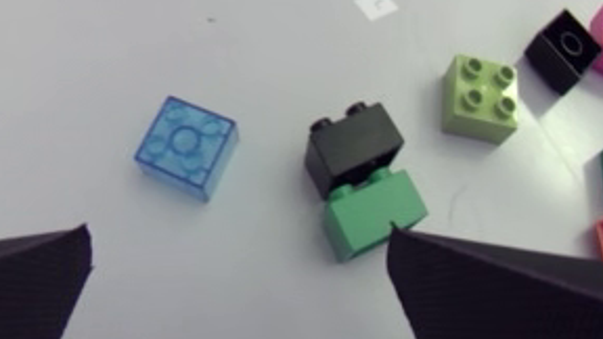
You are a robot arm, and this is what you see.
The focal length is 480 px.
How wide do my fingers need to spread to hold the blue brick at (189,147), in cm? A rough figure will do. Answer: 3 cm
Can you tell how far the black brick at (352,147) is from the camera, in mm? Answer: 168 mm
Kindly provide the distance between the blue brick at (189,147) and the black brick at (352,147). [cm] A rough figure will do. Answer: 6 cm
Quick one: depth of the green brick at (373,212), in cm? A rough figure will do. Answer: 16 cm
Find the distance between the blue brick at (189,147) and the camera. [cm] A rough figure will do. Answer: 19 cm
